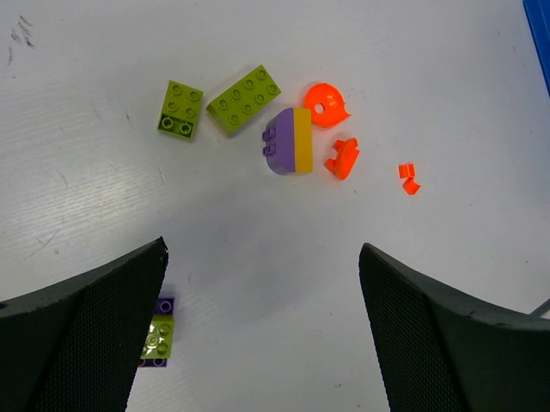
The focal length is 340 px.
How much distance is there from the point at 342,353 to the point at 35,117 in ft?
1.262

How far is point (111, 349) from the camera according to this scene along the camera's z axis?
0.334 feet

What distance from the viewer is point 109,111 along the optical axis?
301mm

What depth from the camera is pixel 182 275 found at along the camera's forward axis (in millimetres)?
323

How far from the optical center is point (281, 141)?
1.066ft

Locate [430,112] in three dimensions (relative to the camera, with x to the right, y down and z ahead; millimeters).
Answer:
(200, -122, 427)

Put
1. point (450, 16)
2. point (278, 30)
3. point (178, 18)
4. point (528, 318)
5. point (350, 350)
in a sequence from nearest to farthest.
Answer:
point (528, 318) < point (178, 18) < point (278, 30) < point (350, 350) < point (450, 16)

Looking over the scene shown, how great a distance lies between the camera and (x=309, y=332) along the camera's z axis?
36.9cm

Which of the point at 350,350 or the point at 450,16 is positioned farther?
the point at 450,16

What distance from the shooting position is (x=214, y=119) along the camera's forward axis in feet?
1.036

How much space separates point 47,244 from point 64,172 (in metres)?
0.063

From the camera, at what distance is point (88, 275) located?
0.329 ft

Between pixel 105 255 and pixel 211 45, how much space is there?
0.226m

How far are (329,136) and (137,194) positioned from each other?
0.211 m

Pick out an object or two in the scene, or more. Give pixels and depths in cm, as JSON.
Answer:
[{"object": "green-on-purple brick", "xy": [157, 338], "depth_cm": 28.1}]

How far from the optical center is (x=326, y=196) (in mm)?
376

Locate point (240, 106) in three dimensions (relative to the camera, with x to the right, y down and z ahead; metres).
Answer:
(-0.030, -0.091, 0.302)

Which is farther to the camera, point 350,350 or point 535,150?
point 535,150
